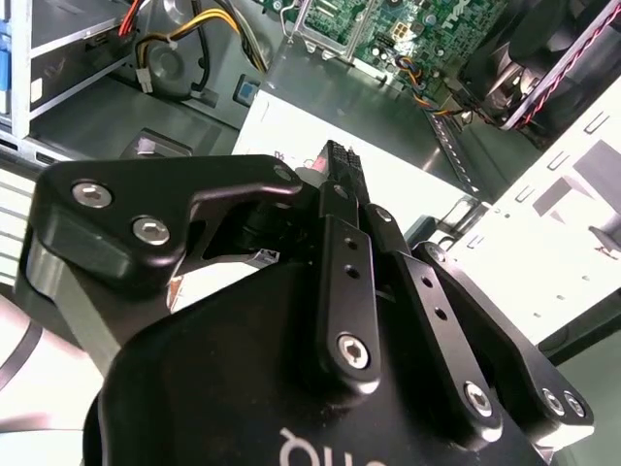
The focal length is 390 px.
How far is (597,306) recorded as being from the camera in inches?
64.95

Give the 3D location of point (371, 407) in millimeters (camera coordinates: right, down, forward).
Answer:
(11, 32, 69)

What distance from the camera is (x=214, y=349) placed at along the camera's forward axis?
6.5 centimetres

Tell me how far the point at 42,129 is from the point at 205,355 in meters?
0.252

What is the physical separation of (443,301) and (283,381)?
5.1cm

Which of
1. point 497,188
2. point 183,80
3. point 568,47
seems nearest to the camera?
point 568,47

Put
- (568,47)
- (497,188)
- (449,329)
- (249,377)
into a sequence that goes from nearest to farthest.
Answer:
1. (249,377)
2. (449,329)
3. (568,47)
4. (497,188)

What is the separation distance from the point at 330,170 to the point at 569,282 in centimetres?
46.4

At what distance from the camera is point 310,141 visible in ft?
0.678

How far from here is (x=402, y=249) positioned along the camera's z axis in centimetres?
12.2

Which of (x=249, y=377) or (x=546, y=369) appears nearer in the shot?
(x=249, y=377)

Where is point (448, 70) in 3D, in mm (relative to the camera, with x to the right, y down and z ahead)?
(114, -131, 311)

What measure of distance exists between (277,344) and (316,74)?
0.225 meters

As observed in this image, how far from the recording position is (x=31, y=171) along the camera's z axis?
8.49 inches

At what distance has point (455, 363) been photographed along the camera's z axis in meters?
0.077

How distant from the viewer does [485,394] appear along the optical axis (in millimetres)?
74

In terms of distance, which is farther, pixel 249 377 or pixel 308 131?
pixel 308 131

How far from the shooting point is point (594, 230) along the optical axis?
411 millimetres

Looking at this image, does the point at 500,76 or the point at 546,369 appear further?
the point at 500,76

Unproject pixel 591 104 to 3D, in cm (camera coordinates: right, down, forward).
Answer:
(12.9, -5.8, 17.4)

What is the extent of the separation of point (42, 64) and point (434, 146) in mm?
240

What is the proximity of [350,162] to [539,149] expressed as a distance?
0.109 meters

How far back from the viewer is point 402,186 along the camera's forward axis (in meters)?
0.221
